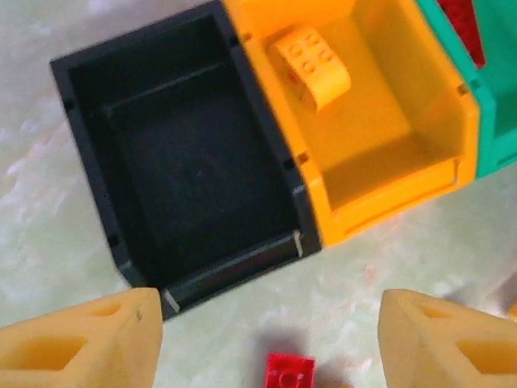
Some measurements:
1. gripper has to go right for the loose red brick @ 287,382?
yes
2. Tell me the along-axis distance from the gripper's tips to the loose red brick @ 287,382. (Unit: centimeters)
11.0 cm
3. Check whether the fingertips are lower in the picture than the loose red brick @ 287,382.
no
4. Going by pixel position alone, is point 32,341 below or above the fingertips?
below
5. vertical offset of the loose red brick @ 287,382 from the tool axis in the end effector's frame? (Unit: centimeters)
down: 20.9 cm
